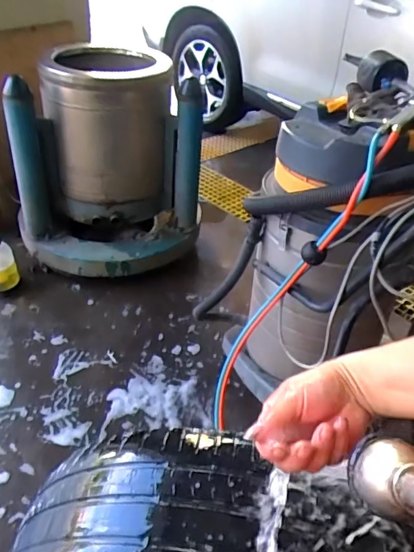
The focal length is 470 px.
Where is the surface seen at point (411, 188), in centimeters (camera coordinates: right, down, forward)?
(44.3, -18.9, 100.8)

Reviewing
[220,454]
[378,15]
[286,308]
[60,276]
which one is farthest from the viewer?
[378,15]

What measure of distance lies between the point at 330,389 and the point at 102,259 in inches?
59.13

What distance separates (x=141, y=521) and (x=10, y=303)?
5.102 feet

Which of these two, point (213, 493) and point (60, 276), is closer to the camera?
point (213, 493)

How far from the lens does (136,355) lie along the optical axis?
66.69 inches

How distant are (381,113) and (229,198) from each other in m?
1.575

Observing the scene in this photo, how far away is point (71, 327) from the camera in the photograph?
5.862 feet

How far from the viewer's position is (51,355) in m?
1.680

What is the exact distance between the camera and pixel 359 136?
105.4 cm

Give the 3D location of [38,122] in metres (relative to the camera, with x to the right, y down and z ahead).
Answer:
(-0.619, -0.564, 1.707)

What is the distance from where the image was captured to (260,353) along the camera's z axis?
1.515m

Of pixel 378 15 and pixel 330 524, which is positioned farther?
pixel 378 15

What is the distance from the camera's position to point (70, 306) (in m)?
1.856

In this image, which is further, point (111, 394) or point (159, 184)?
point (159, 184)

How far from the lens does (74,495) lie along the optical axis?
0.631 m

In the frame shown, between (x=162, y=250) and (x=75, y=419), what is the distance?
76.5 centimetres

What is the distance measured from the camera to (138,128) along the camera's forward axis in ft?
5.610

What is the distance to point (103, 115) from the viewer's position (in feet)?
5.242

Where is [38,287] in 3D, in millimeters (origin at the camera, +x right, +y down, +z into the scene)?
(-742, 50, 2046)

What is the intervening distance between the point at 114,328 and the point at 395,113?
1.216 meters

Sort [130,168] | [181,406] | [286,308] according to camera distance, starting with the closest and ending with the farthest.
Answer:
[286,308], [181,406], [130,168]

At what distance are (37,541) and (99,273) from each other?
1.307 metres
